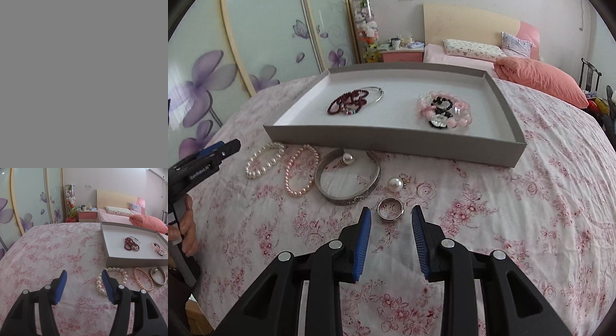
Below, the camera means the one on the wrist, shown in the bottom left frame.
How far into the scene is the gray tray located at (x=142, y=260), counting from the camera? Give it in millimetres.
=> 149 millimetres
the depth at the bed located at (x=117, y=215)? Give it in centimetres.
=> 142 centimetres
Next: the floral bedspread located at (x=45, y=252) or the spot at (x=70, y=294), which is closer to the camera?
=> The spot at (x=70, y=294)
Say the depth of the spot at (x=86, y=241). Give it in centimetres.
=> 26 centimetres
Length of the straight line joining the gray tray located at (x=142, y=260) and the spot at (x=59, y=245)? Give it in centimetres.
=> 24 centimetres
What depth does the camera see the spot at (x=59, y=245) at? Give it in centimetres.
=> 25 centimetres
